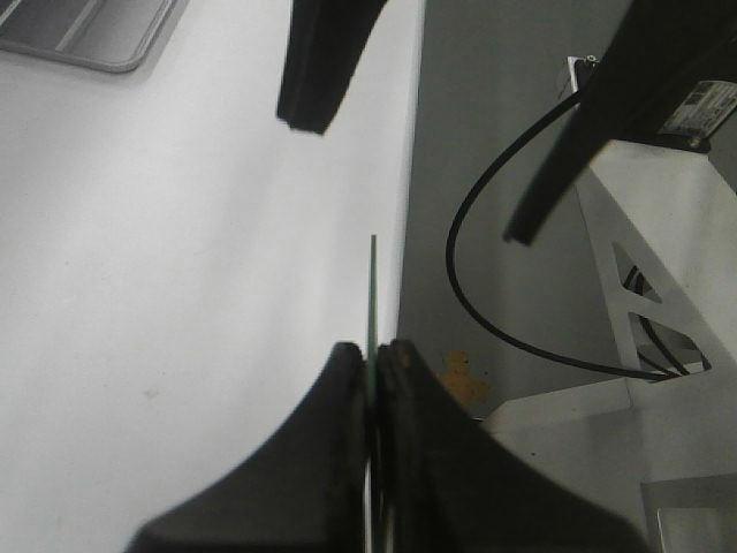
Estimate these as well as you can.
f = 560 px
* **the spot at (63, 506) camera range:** 23.0 cm
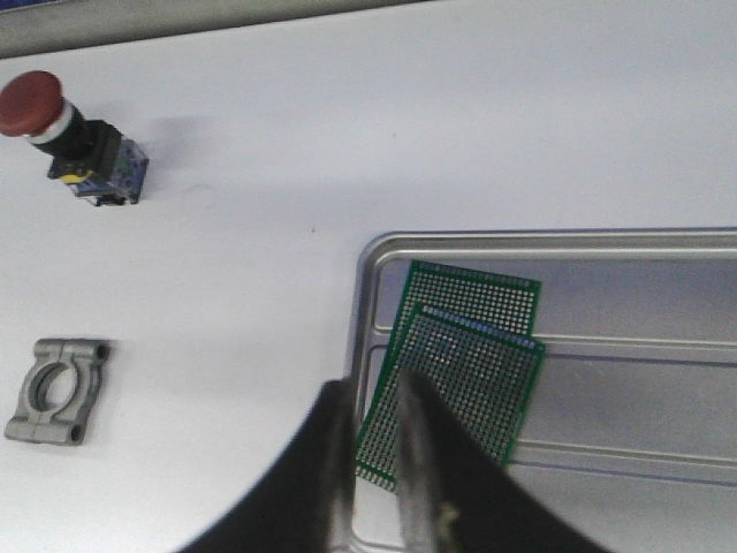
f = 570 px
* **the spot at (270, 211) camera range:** 30.9 cm
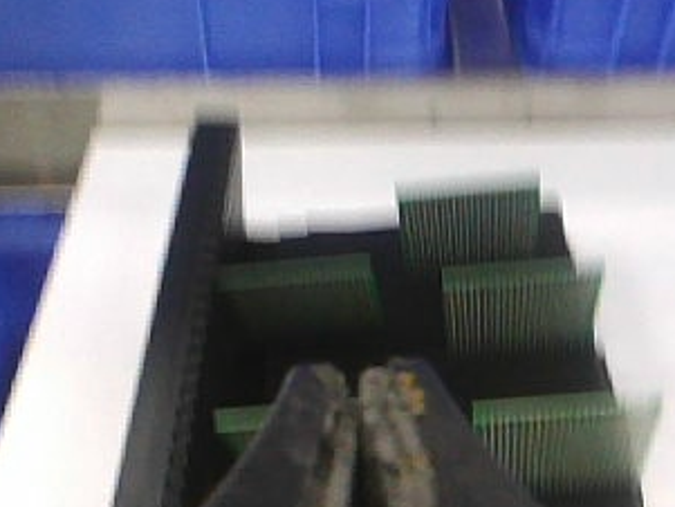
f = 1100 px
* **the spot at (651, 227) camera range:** 58.2 cm
